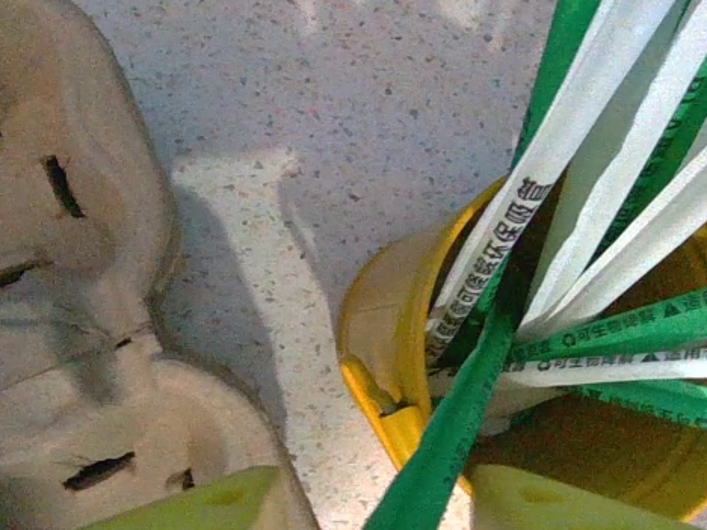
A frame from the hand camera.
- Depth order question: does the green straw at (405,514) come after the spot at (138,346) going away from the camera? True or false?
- False.
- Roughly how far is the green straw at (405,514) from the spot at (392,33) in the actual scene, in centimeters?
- Somewhere around 22.4 cm.
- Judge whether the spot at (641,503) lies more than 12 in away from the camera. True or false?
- False.
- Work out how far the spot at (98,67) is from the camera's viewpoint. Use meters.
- Looks like 0.156 m.
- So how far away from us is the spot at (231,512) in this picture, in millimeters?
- I'd estimate 74 mm.
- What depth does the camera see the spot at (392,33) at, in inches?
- The spot at (392,33) sits about 10.2 in away.
